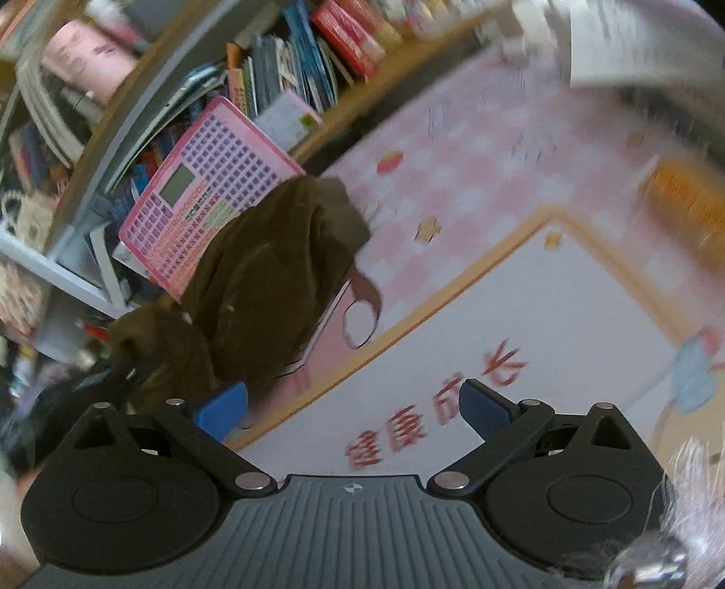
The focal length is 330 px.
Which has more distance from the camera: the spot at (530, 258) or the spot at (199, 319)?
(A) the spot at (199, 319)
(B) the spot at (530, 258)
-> A
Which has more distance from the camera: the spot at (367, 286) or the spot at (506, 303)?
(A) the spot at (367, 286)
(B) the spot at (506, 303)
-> A
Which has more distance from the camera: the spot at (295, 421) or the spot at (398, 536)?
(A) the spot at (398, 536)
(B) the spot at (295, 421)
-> B
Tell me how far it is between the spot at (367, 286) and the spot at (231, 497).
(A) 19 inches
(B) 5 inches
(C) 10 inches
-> C
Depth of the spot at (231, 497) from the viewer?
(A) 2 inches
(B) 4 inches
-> A
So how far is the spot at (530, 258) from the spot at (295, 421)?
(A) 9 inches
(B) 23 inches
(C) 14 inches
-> A
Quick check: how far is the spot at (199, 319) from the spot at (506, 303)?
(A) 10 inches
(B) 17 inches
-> A
